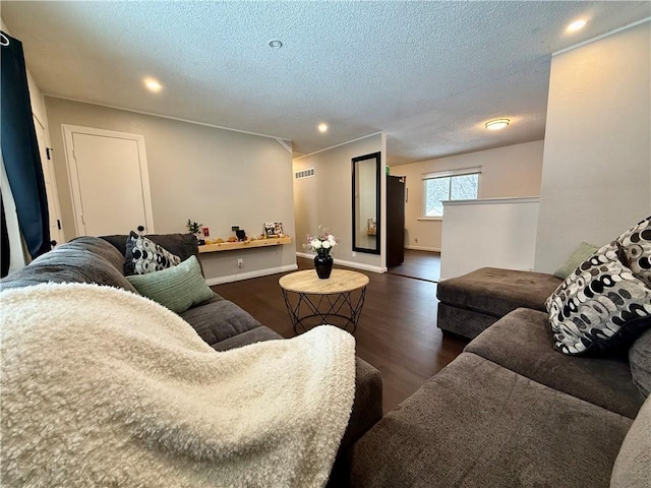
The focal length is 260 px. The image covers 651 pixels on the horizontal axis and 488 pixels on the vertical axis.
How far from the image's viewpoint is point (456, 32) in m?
1.96

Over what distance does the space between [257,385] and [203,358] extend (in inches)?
6.2

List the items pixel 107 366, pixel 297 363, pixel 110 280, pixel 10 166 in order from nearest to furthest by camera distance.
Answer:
pixel 107 366 < pixel 297 363 < pixel 110 280 < pixel 10 166

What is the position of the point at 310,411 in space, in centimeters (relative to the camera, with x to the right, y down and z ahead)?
(-3, 39, 61)

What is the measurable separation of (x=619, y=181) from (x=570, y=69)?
1.05m

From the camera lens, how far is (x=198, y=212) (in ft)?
12.7

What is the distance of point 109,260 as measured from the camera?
4.54 feet

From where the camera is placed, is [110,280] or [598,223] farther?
[598,223]

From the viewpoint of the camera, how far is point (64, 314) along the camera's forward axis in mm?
465

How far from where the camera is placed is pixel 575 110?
7.23 feet

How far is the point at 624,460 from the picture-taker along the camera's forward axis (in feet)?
1.77

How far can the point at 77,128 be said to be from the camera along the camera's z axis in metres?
2.96

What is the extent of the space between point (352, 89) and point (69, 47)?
249 cm

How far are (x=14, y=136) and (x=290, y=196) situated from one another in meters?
3.48

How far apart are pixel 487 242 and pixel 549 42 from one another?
208 cm

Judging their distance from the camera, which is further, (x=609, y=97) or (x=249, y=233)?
(x=249, y=233)

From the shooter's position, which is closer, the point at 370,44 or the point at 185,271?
the point at 185,271

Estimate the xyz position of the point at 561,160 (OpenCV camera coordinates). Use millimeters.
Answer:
(2114, -750, 2297)

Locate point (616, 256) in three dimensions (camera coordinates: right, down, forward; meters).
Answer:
(1.37, 0.06, 1.21)

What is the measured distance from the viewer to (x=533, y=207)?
9.71ft

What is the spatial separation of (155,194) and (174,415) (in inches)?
148

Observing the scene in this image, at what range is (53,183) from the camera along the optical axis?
2777mm

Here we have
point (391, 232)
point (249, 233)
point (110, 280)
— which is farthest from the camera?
point (391, 232)
